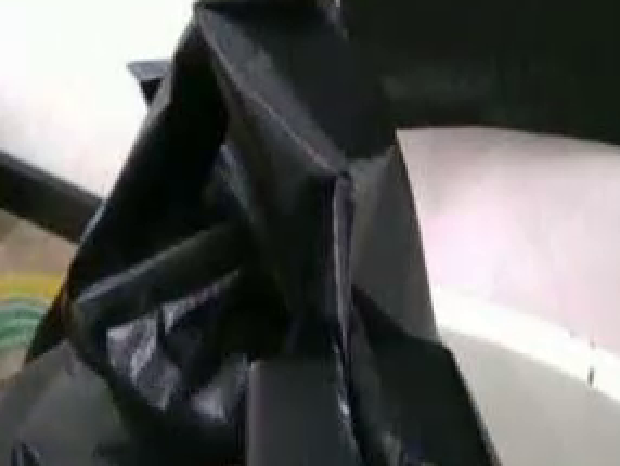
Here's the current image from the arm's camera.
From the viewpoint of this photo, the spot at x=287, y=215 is 5.1 inches away.
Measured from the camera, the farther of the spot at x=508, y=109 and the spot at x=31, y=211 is the spot at x=31, y=211.
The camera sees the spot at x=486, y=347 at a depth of 8.9 inches.
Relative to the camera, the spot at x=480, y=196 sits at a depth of 17.8 inches.
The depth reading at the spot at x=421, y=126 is 16.0 inches.
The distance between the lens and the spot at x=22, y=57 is 24.0 inches.
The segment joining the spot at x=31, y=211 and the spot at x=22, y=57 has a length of 4.9 inches.
